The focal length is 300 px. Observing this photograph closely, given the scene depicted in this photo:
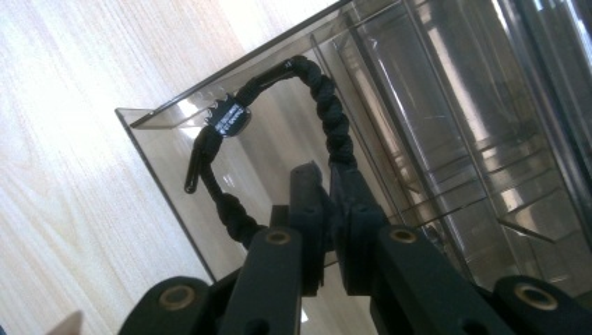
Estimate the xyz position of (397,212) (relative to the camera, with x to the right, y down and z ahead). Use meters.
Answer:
(0.052, 0.023, 0.155)

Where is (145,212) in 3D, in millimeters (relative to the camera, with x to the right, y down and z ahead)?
(-78, 24, 157)

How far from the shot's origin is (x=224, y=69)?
145 millimetres

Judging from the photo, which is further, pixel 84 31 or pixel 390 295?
pixel 84 31

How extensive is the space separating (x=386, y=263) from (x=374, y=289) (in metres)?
0.014

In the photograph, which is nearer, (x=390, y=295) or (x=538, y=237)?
(x=390, y=295)

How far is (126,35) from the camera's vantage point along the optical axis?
0.483 ft

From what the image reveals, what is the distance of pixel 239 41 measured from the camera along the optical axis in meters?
0.146

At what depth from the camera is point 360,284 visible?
0.077m

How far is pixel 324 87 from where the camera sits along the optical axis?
0.089 meters

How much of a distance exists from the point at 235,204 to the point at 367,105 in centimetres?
8.6

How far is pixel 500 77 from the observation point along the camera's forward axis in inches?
5.82

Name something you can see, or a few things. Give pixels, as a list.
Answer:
- bracelet [328,119]

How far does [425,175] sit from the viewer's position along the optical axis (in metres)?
0.153

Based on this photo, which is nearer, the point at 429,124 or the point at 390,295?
the point at 390,295

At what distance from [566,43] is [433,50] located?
0.210 feet

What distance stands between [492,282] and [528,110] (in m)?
0.092

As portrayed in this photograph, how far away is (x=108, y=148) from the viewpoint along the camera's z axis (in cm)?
15.4
